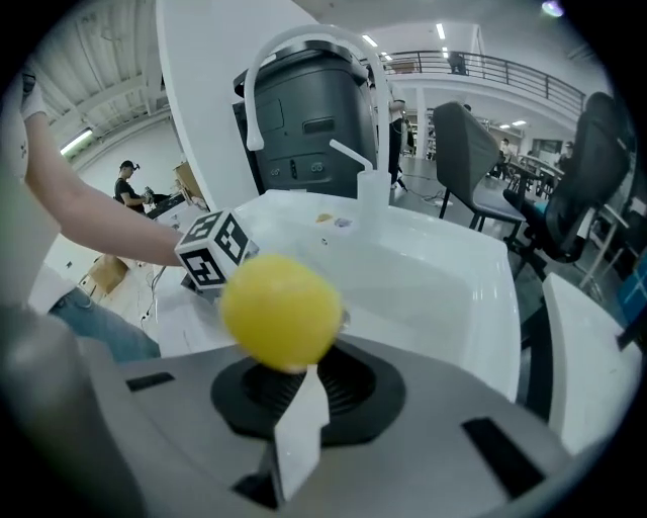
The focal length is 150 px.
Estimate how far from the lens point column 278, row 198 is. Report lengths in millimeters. about 504mm
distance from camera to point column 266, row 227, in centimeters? about 48.1cm
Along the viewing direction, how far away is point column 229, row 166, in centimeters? about 61.2cm
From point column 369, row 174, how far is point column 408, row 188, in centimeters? about 232.3cm
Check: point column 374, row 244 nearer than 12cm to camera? no
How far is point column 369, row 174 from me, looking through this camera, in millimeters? about 218mm
